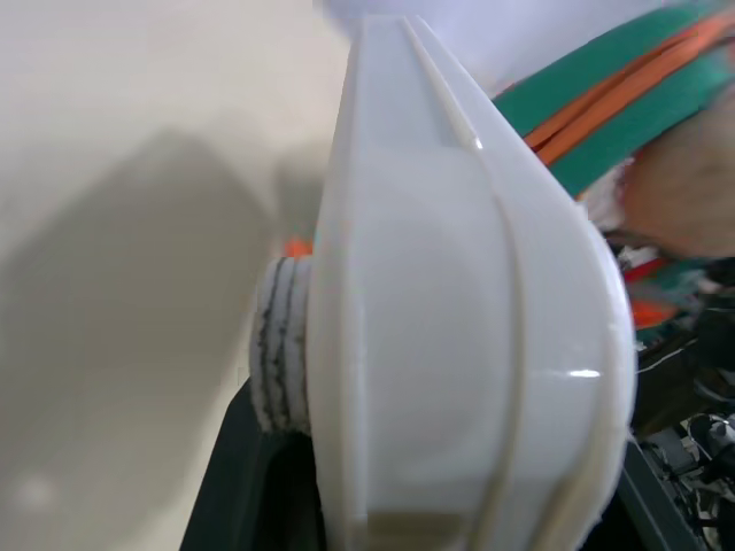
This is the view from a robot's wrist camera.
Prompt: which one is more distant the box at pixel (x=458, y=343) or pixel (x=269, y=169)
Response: Pixel (x=269, y=169)

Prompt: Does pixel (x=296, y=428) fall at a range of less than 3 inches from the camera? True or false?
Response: True

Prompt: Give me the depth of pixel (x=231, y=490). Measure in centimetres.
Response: 6.0 centimetres

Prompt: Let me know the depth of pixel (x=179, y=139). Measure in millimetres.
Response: 250 millimetres

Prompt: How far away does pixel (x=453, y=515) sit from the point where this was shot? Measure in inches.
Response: 2.3 inches

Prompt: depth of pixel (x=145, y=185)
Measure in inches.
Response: 8.6 inches

